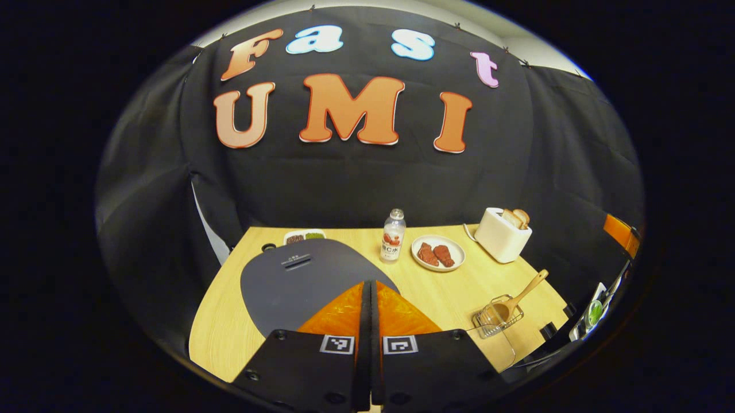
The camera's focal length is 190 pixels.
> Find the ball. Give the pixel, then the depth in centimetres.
I can't find the ball in this picture.
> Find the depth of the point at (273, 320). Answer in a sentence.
The point at (273, 320) is at a depth of 13.1 cm.
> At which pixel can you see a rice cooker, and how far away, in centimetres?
I'd need a view that shows the rice cooker, and this one doesn't.
